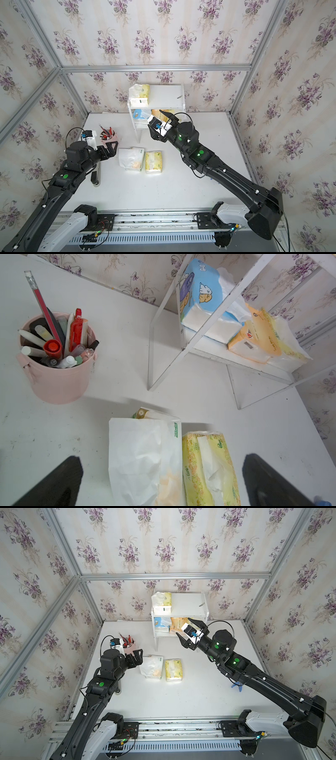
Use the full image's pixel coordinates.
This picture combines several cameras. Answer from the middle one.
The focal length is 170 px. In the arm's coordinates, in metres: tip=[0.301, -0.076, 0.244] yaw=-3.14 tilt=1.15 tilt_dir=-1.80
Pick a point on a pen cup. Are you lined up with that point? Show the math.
Pen cup: at (55, 379)
Going straight down, the gripper lands at: (95, 486)
Error right in the picture ≈ -0.090 m
Error up in the picture ≈ 0.107 m
Picture right, in the arm's axes = (cos(yaw), sin(yaw)) = (cos(-3.14), sin(-3.14)) = (-1.000, -0.002)
Picture up, in the arm's axes = (-sin(yaw), cos(yaw)) = (0.002, -1.000)
Move = error right × picture right + error up × picture up = -0.090 × (-1.000, -0.002) + 0.107 × (0.002, -1.000) = (0.090, -0.107) m
New position = tip + move = (0.301, -0.076) + (0.090, -0.107) = (0.391, -0.183) m
Distance to move = √(0.090² + (-0.107)²) = 0.140 m
Lined up (within 0.02 m)? 0.140 ≥ 0.02, so no
